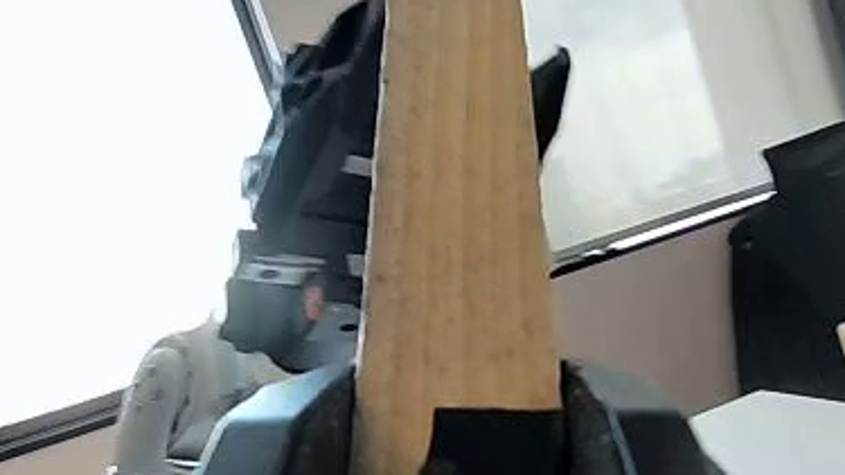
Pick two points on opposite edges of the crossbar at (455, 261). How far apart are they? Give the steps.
Physical size ≈ 2.8 cm
Opposite edges: (366, 267), (548, 255)
Size in pixels = √((548 - 366)² + (267 - 255)²) = 182 px
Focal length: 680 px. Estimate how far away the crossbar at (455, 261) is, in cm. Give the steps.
Depth = focal length · physical size / size in pixels = 680 · 2.8 / 182 = 10.5 cm
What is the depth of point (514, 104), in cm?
12.2
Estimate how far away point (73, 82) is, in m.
1.44
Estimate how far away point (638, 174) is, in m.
1.74
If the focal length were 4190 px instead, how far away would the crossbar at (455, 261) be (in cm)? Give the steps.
Depth = focal length · physical size / size in pixels = 4190 · 2.8 / 182 = 64.5 cm
